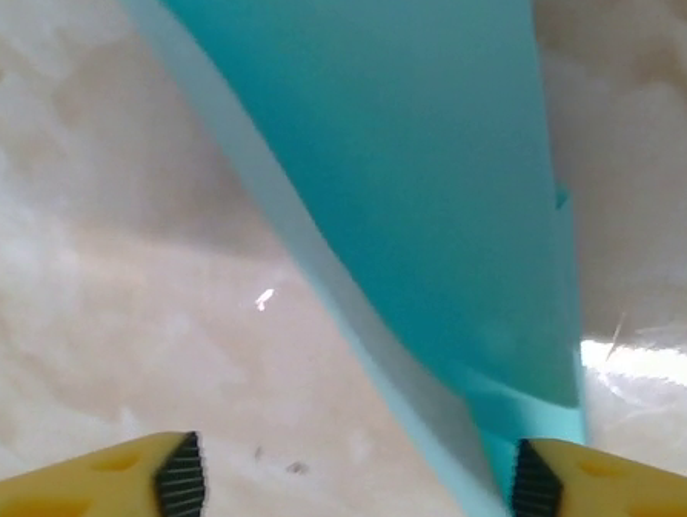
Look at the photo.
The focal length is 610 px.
(1) Estimate the true distance between point (246, 214) and point (260, 90).
Solution: Approx. 2.5 centimetres.
(2) Report the depth value at point (246, 214).
Solution: Approx. 12.0 centimetres.
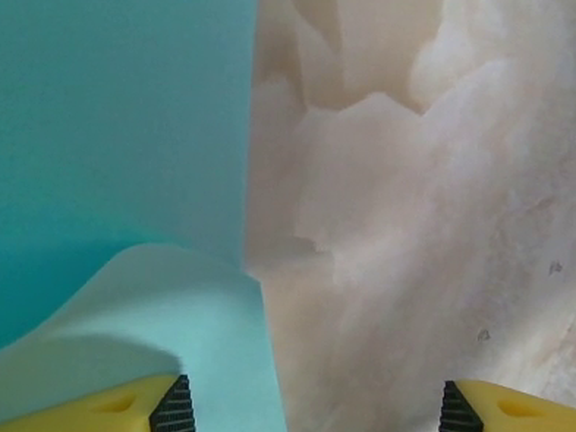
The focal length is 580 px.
(3) Estimate the true distance between point (436, 71) and point (41, 286).
Solution: Approx. 8.2 centimetres.
(4) Report the depth value at point (436, 71).
Solution: Approx. 11.4 centimetres.
